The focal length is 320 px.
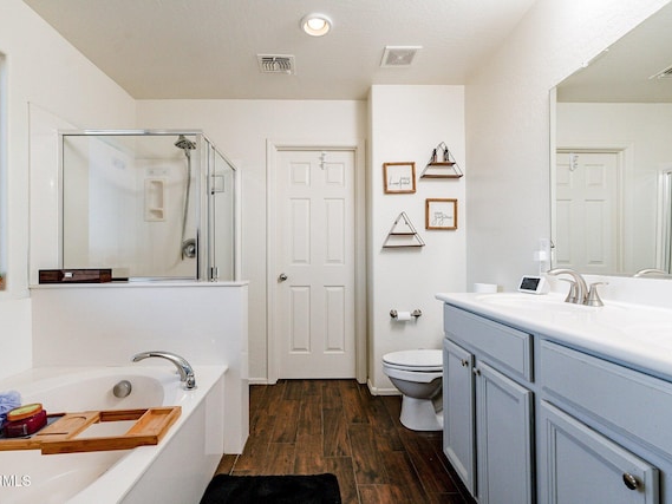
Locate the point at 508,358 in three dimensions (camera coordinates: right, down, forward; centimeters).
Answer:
(56, 35, 108)

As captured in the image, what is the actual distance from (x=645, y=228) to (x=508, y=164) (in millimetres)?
873

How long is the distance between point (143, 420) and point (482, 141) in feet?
7.98

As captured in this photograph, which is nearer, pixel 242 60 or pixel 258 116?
pixel 242 60

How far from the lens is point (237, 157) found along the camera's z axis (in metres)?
2.70

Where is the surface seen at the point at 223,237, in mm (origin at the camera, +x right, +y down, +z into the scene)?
(-825, -104, 2338)

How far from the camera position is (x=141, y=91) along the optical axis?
252 centimetres

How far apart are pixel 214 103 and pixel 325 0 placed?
1.41 meters

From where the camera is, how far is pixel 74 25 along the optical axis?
5.82 ft

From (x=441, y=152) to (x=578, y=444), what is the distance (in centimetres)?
210

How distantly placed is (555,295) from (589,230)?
1.08 feet

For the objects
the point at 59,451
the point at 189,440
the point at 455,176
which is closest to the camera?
the point at 59,451

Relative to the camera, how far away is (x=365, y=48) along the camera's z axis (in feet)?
6.78

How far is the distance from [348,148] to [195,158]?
4.24ft

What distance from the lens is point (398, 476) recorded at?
154cm

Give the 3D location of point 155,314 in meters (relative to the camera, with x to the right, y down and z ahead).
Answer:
(-0.96, 0.33, 1.69)

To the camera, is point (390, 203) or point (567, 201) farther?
point (390, 203)

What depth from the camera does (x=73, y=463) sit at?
114cm

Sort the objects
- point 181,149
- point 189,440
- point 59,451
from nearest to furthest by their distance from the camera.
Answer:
point 59,451, point 189,440, point 181,149

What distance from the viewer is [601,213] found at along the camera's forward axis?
4.50 feet

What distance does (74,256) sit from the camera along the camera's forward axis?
74.2 inches

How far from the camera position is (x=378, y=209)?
2.50 meters
